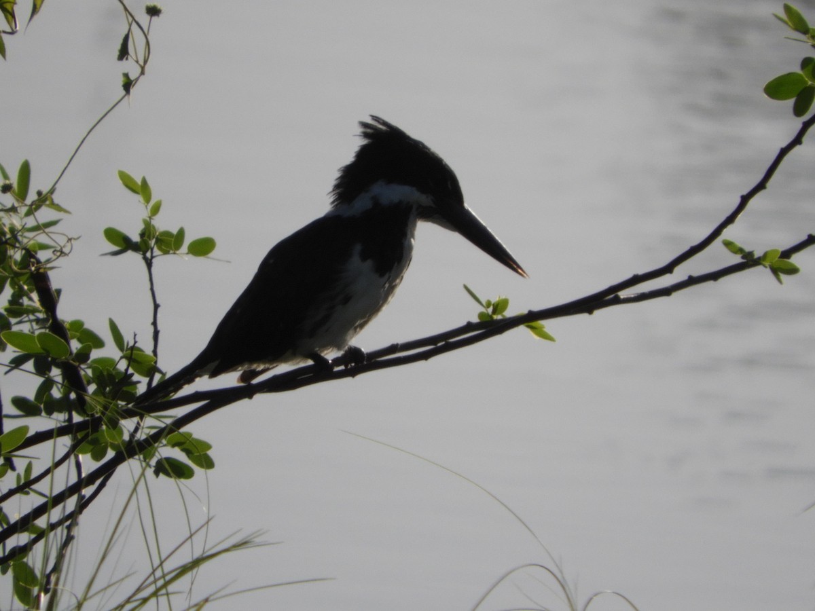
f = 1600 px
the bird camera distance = 95.0 cm
